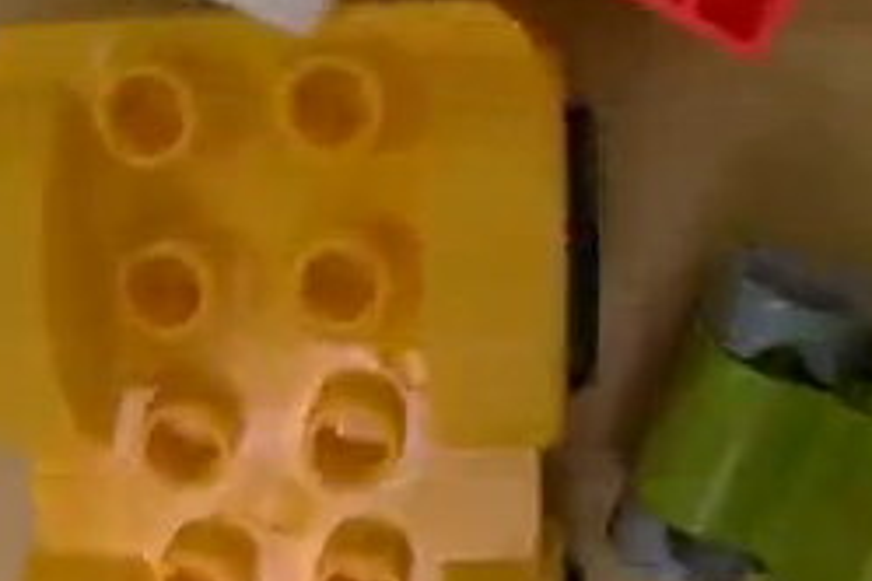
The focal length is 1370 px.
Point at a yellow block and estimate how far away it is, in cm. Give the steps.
Pixel: (253, 267)
Edges: (15, 444), (544, 444)
Size in the image = 544 - 15 = 529 px
True size ≈ 5.0 cm
Depth = focal length × true size / size in the image = 1370 × 5.0 / 529 = 12.9 cm
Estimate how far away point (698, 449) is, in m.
0.131
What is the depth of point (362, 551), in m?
0.132
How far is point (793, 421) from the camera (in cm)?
12.5
